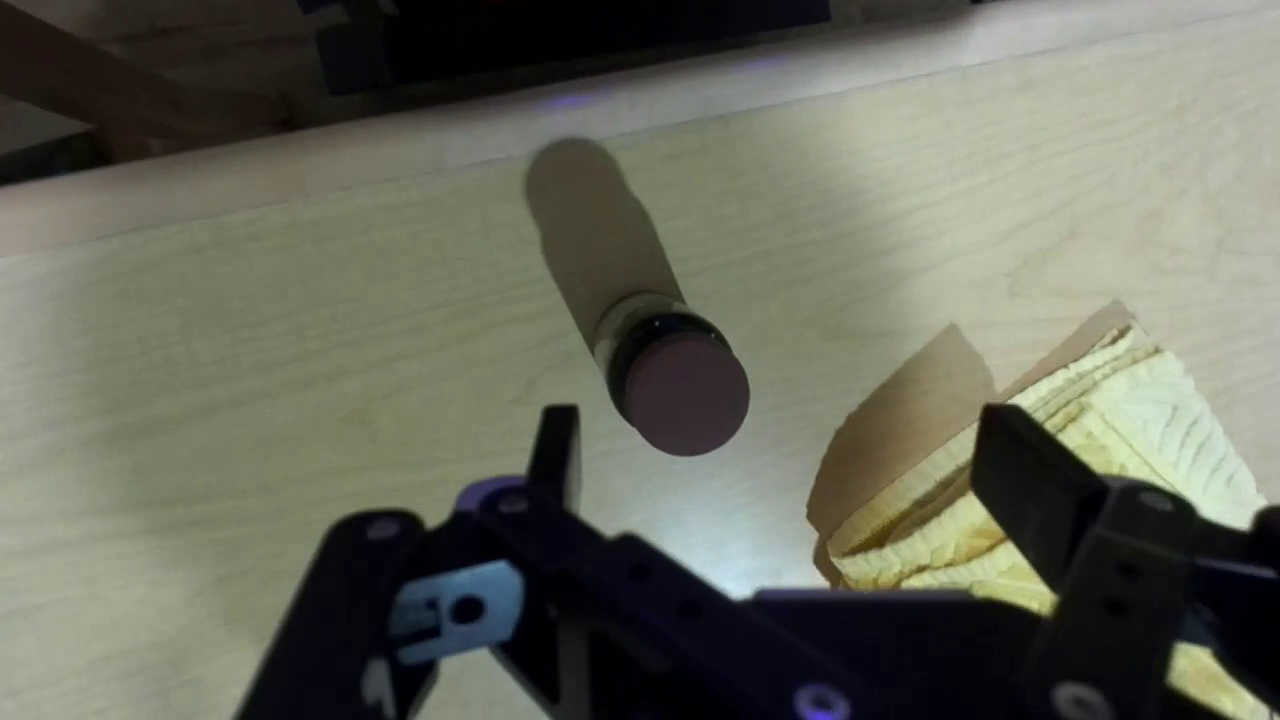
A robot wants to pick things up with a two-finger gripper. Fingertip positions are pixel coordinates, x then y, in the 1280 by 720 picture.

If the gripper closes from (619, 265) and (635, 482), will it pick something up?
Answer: Yes

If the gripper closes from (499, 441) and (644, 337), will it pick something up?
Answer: No

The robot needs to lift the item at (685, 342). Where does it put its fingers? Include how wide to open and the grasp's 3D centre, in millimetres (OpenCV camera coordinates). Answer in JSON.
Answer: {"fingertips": [[602, 431], [734, 315]], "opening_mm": 60, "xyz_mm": [9, 4, 251]}

